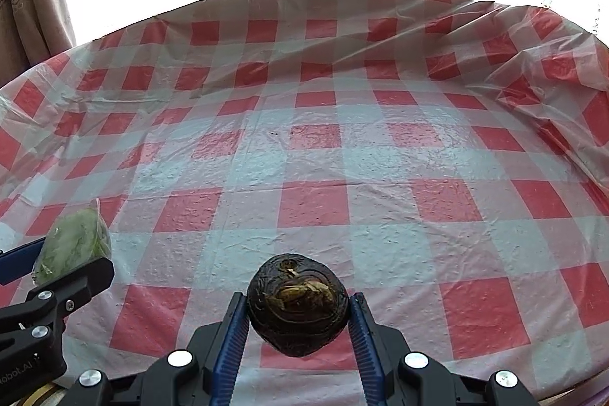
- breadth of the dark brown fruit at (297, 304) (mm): 39
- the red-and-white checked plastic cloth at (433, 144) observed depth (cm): 30
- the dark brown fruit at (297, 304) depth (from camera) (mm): 107
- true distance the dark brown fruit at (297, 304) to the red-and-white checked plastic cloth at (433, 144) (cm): 27
